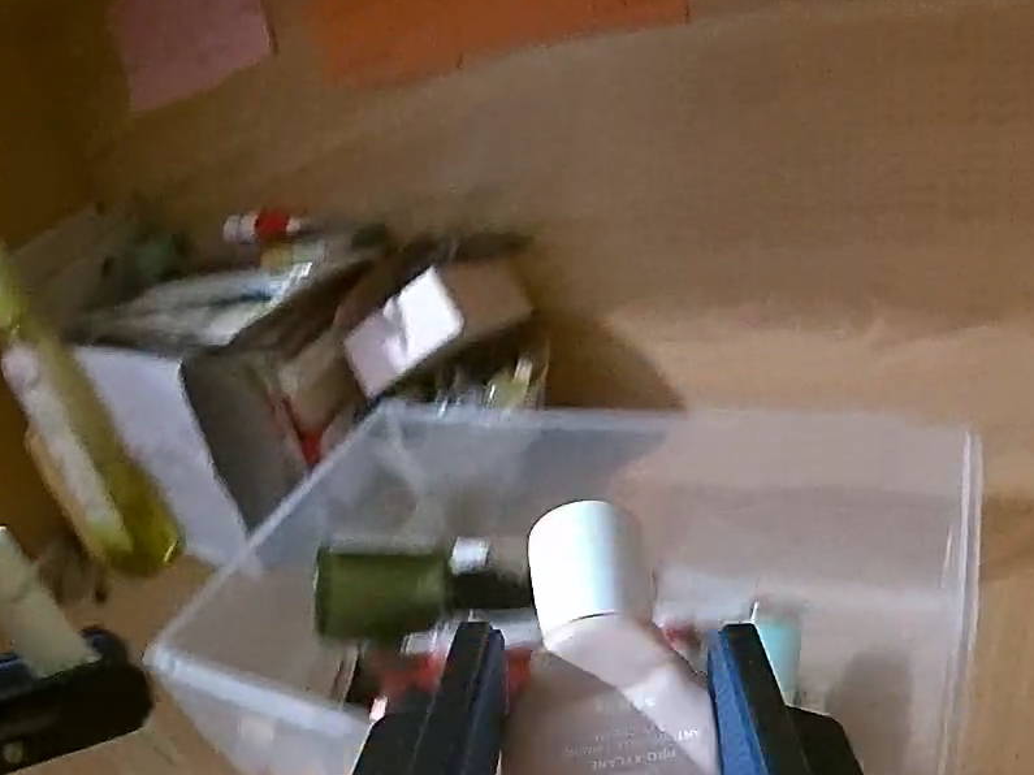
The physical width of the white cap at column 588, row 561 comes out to 1.9 centimeters.
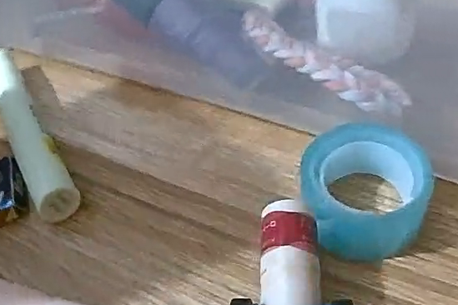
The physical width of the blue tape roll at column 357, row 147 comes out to 3.7 centimeters.
